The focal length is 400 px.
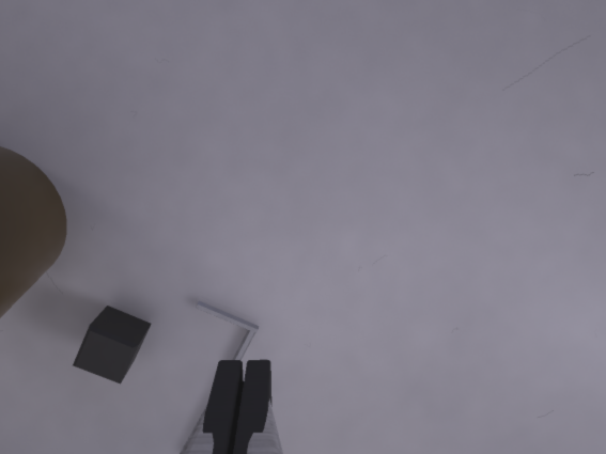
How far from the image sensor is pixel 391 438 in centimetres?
21.6

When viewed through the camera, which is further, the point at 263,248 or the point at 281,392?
the point at 281,392

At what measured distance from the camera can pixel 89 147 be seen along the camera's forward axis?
0.547ft

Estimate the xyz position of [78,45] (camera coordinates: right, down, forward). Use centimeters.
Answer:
(-8.9, -7.2, 15.7)

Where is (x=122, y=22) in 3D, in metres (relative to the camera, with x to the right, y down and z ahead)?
(-0.071, -0.080, 0.156)

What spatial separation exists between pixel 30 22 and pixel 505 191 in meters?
0.210

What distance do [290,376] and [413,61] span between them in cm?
15.8

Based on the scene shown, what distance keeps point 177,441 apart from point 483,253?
0.184 metres

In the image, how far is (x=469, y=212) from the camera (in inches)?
7.34

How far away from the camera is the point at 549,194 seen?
0.615 ft

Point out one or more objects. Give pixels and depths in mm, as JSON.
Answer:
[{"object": "block", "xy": [111, 344], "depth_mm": 166}, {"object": "hex key", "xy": [234, 321], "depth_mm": 188}]

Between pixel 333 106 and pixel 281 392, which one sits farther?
pixel 281 392

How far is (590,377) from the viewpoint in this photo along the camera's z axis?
0.215 m

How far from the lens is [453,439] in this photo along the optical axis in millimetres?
219

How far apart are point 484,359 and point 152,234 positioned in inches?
6.99

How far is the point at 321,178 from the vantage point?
177mm

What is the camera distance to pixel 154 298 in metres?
0.186

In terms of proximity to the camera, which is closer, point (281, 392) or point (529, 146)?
point (529, 146)
